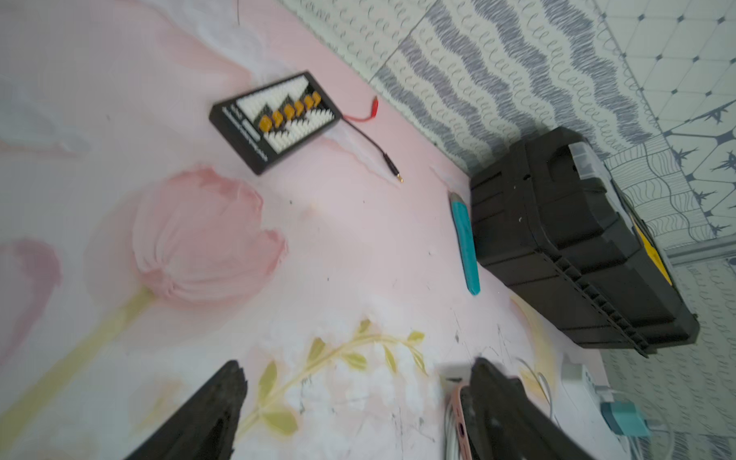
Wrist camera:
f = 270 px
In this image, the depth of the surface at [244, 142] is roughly 240mm.
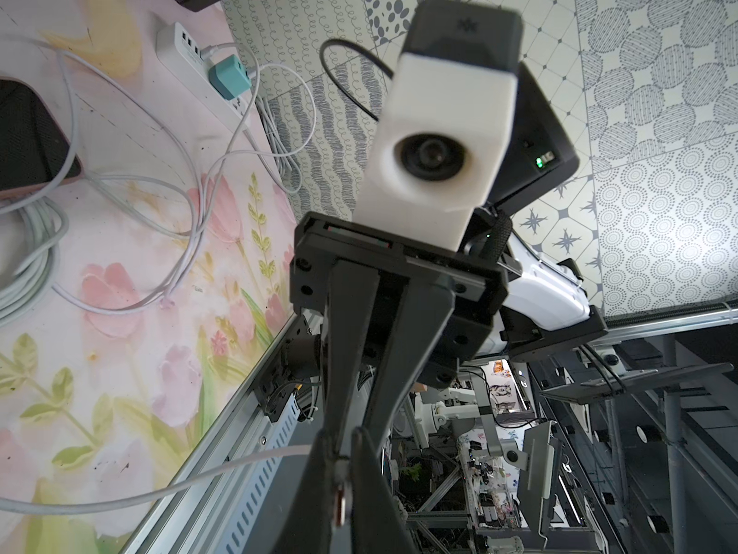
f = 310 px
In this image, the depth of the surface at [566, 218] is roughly 678mm.
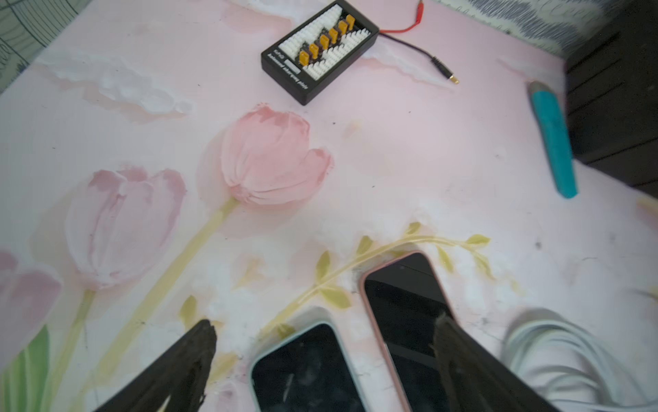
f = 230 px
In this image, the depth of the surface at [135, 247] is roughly 192mm.
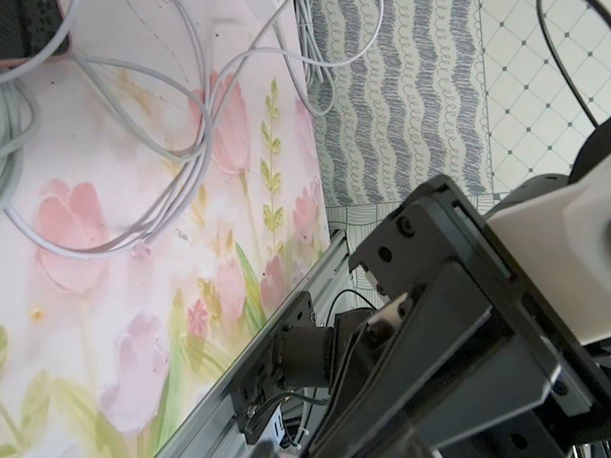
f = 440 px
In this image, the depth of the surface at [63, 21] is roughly 251mm.
